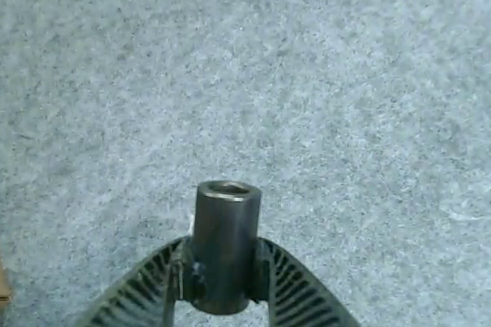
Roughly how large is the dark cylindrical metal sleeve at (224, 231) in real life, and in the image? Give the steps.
Physical span ~ 4.0 cm
Edge pixels: (215, 314), (231, 181)
Span in the image = sqrt((231 - 215)**2 + (314 - 181)**2) = 134 px
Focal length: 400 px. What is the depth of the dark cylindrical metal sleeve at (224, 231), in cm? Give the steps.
Depth = focal length * physical span / span in the image = 400 * 4.0 / 134 = 11.9 cm
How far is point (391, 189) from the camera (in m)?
0.203
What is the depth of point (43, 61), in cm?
25.9
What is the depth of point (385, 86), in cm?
22.0
